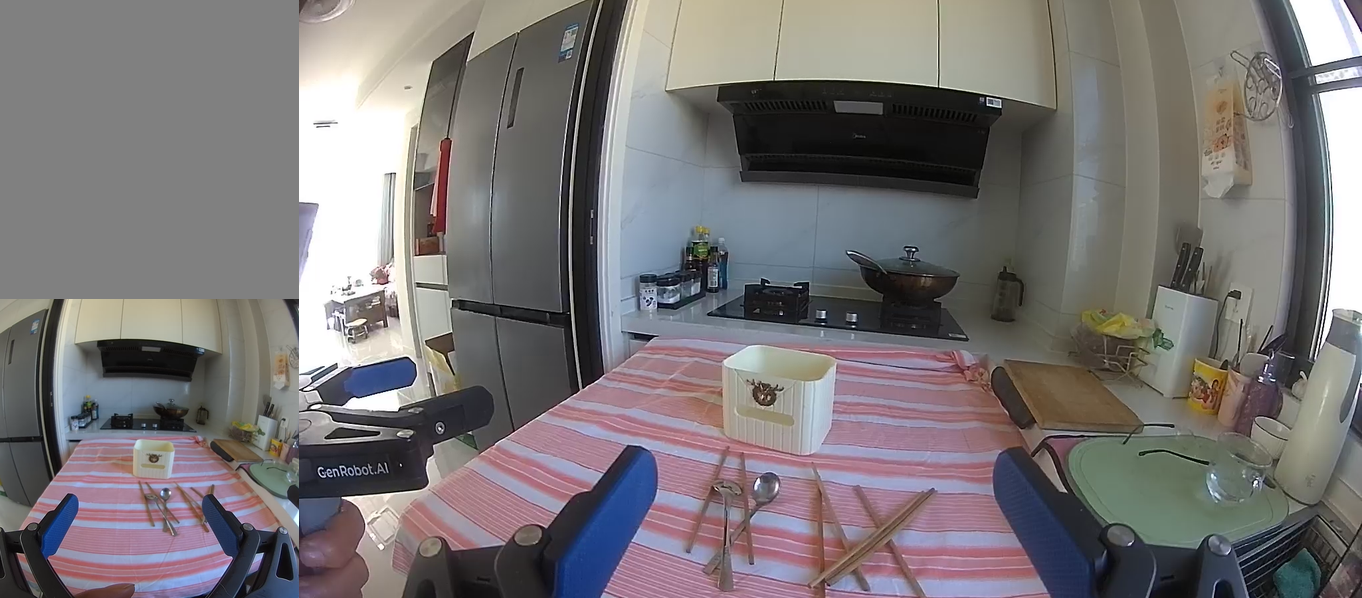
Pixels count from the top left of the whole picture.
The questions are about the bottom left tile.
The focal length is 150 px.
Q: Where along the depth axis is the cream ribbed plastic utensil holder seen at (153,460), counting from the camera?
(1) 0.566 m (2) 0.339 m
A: (1) 0.566 m
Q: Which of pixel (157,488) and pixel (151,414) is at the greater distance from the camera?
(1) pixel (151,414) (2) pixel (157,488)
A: (1) pixel (151,414)
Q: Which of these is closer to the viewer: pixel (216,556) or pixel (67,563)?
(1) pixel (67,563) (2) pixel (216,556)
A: (1) pixel (67,563)
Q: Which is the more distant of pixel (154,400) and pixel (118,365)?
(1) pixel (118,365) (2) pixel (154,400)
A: (2) pixel (154,400)
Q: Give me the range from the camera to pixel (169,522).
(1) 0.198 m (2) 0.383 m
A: (2) 0.383 m
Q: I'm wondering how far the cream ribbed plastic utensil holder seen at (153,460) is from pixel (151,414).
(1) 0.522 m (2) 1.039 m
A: (2) 1.039 m
